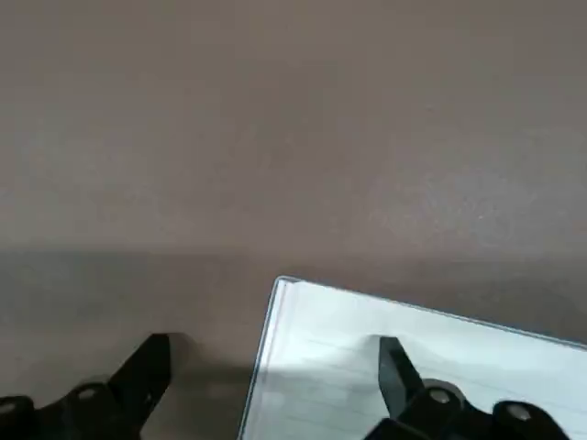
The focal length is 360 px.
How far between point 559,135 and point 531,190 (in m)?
0.03

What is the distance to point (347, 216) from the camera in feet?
0.50

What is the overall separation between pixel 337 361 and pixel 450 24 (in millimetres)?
153

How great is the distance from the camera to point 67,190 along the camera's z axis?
0.496ft

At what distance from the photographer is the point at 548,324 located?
0.492ft

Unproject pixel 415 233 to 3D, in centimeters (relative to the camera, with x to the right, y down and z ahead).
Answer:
(5.1, 0.3, 15.1)

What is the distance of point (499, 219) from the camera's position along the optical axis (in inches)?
5.98

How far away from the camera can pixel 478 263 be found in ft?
0.49

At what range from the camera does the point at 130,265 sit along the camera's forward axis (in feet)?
0.49

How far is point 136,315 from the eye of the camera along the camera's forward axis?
149 millimetres

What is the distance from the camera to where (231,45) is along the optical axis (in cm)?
15.5

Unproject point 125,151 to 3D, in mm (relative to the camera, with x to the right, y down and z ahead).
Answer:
(-73, -32, 152)

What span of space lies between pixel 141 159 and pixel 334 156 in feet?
0.27

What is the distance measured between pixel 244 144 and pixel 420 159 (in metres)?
0.08

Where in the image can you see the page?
(413, 353)
